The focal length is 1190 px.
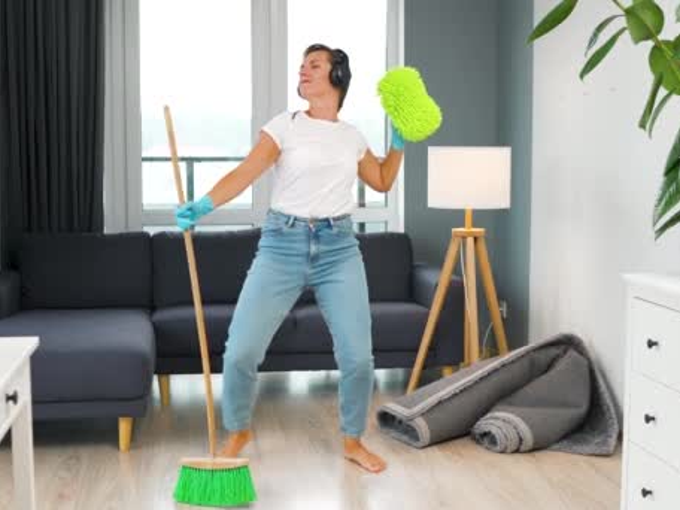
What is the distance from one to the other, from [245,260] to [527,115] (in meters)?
1.50

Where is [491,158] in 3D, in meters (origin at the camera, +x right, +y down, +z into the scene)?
(0.62, -0.40, 4.91)

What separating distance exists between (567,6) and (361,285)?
1393 mm

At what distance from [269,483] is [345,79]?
1.39m

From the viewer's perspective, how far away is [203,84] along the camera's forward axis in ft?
19.9

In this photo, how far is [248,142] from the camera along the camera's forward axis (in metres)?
6.11

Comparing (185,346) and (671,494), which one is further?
(185,346)

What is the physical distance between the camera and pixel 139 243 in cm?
557

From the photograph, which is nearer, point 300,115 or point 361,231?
point 300,115

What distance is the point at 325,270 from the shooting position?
157 inches

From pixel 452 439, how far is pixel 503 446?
0.26 meters

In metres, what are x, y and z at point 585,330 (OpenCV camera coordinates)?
(1.02, 0.31, 4.96)

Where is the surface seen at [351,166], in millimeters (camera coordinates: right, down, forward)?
(38, -302, 4055)

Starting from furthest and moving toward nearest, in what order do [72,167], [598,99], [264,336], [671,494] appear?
[72,167] → [598,99] → [264,336] → [671,494]

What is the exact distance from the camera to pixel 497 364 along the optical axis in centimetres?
461

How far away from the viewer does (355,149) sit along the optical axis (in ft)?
13.4

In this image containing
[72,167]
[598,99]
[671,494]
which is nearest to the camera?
[671,494]

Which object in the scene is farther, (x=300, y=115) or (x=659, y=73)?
(x=300, y=115)

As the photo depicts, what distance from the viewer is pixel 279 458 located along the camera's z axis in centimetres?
425

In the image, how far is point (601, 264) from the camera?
4779 mm

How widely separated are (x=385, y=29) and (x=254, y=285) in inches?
102

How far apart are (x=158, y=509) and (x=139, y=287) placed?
77.7 inches

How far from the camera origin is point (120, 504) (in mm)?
3725
